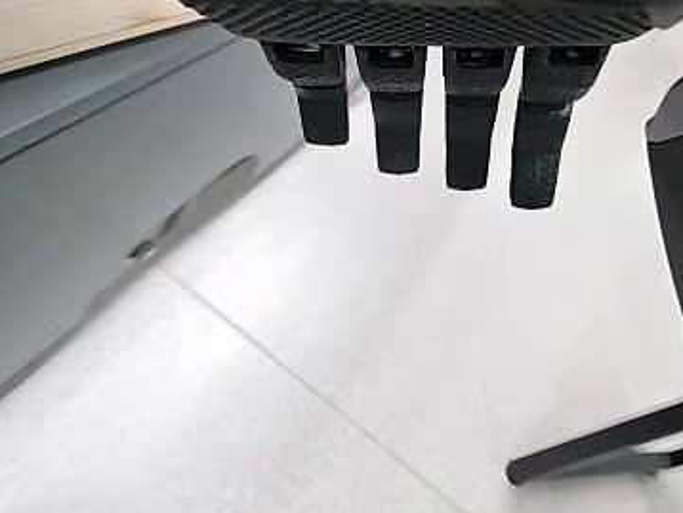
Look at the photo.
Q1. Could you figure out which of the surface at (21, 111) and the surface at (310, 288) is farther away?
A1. The surface at (310, 288)

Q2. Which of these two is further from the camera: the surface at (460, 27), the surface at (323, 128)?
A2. The surface at (323, 128)

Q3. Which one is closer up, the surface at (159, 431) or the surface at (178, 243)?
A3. The surface at (159, 431)

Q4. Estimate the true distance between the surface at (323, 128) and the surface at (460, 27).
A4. 0.08 meters

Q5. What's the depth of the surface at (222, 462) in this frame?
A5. 0.61 meters

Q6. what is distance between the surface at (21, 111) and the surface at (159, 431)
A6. 0.35 meters

